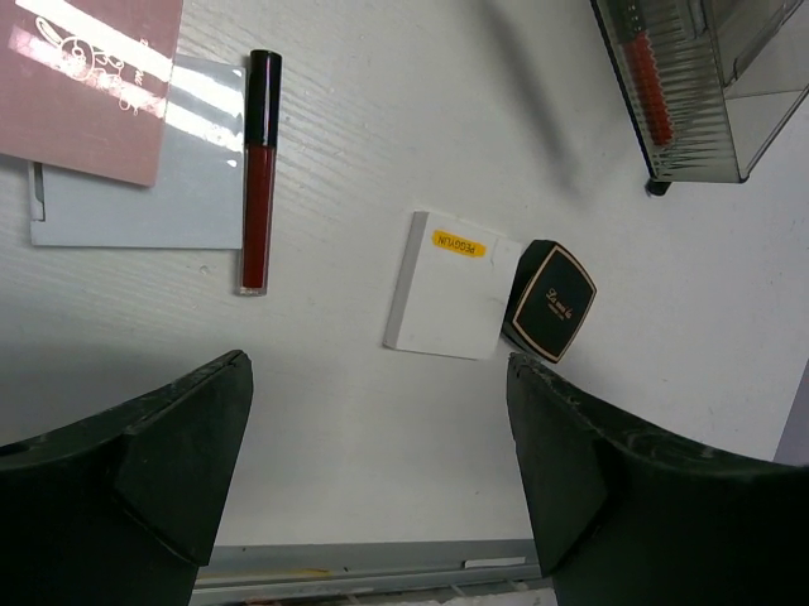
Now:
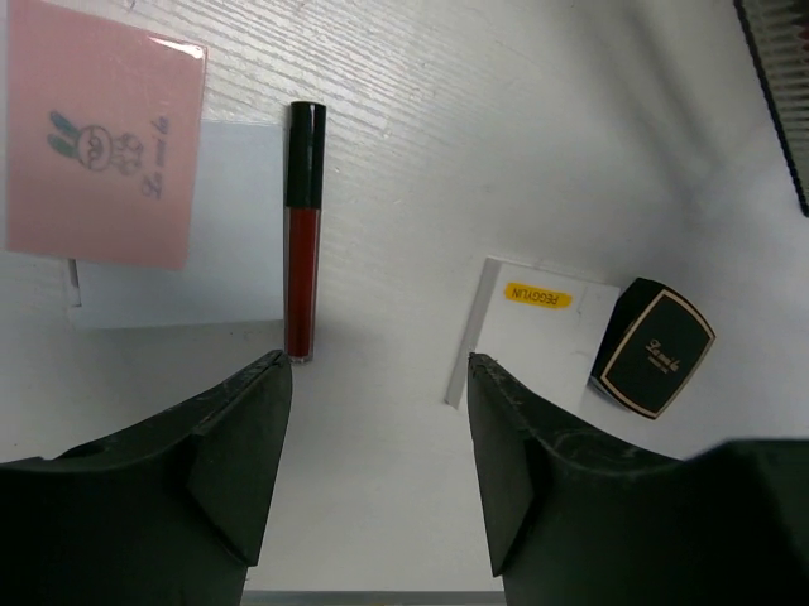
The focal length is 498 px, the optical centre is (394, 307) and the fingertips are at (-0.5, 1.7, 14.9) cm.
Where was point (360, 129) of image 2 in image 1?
[308, 86]
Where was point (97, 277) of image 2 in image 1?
[64, 192]
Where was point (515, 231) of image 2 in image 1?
[437, 189]
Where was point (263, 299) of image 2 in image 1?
[223, 229]
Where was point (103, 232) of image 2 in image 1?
[78, 142]
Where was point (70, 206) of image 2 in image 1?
[48, 111]
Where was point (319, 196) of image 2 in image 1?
[275, 136]
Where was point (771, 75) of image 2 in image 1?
[623, 70]
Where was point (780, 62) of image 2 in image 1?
[626, 60]
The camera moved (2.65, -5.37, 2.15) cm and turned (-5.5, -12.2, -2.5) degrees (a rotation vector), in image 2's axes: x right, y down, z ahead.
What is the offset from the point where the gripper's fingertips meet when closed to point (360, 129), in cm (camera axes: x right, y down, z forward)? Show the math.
In image 1: (308, 86)
Lens distortion: small
With the camera's turn undone = (308, 86) rotated by (5.5, 12.2, 2.5) degrees = (424, 28)
Shift in y = 28 - 129 = -101 px
Pixels from centre = 28 - 307 = -279 px
Depth = (focal length · move down - pixels from centre · move ahead) / shift = (498 · (-5.37) - (-279) · 2.15) / (-101) = (-2674.26 - (-599.85)) / (-101) = -2074.41 / (-101) = 20.5 cm
Right of the camera = (x - centre x) · depth / focal length = (360 - 394) · 20.5 / 498 = -1.4 cm
Down from the camera = (y - centre y) · depth / focal length = (129 - 307) · 20.5 / 498 = -7.3 cm
From the fingertips = (right, down, depth) - fingertips = (-1.4, -7.3, 20.5) - (-0.5, 1.7, 14.9) = (-0.9, -9.0, 5.6) cm
Is that point where the fingertips would close? no
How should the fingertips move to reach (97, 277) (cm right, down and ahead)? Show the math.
In image 1: (64, 192)
Lens distortion: small
With the camera's turn undone = (64, 192) rotated by (5.5, 12.2, 2.5) degrees = (199, 144)
Shift in y = 144 - 277 = -133 px
Pixels from centre = 144 - 307 = -163 px
Depth = (focal length · move down - pixels from centre · move ahead) / shift = (498 · (-5.37) - (-163) · 2.15) / (-133) = (-2674.26 - (-350.45)) / (-133) = -2323.81 / (-133) = 17.5 cm
Right of the camera = (x - centre x) · depth / focal length = (97 - 394) · 17.5 / 498 = -10.4 cm
Down from the camera = (y - centre y) · depth / focal length = (277 - 307) · 17.5 / 498 = -1.1 cm
From the fingertips = (right, down, depth) - fingertips = (-10.4, -1.1, 17.5) - (-0.5, 1.7, 14.9) = (-9.9, -2.8, 2.6) cm
Is that point where the fingertips would close? no
